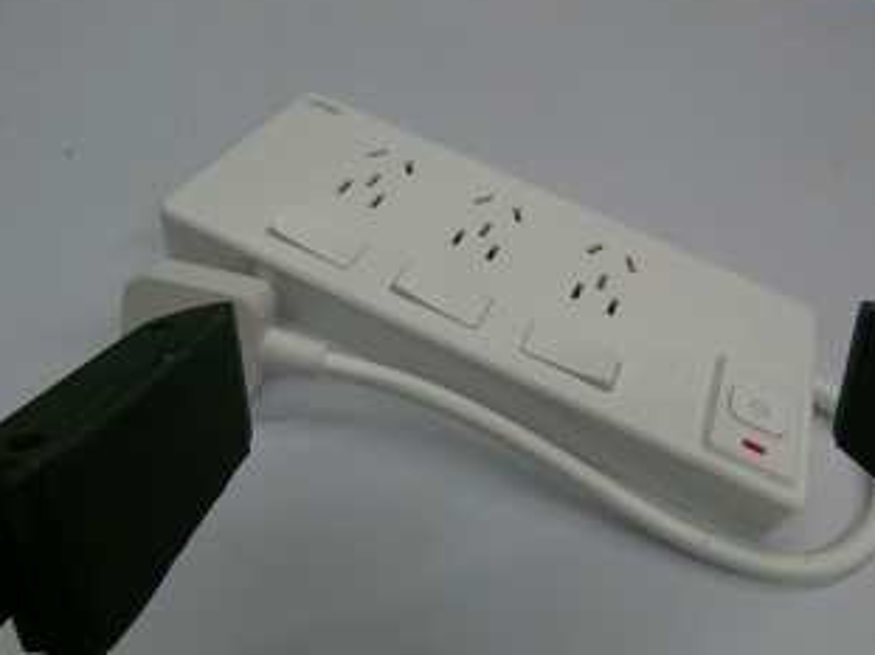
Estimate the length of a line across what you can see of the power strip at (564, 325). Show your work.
Real size: about 20.7 cm
Edges: (212, 165), (806, 435)
Apparent size = sqrt((806 - 212)^2 + (435 - 165)^2) = 652 px
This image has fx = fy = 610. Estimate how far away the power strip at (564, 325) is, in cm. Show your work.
Depth = focal length * real size / apparent size = 610 * 20.7 / 652 = 19.4 cm
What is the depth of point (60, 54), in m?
0.257
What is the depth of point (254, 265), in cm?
18.5
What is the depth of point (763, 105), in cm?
36.1
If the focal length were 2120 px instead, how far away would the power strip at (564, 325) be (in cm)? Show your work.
Depth = focal length * real size / apparent size = 2120 * 20.7 / 652 = 67.3 cm
